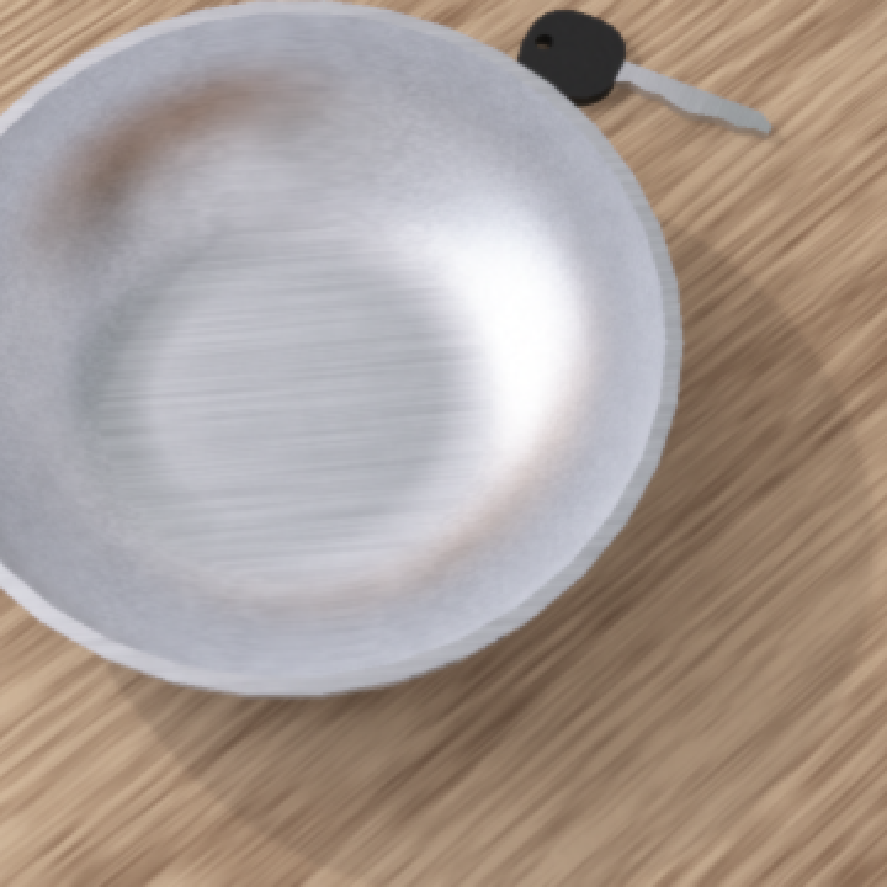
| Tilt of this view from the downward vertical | 25° |
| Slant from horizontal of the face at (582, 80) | 0° |
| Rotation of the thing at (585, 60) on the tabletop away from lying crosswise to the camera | 24° |
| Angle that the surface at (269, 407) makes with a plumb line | 90° |
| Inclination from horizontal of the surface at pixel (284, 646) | 42° |
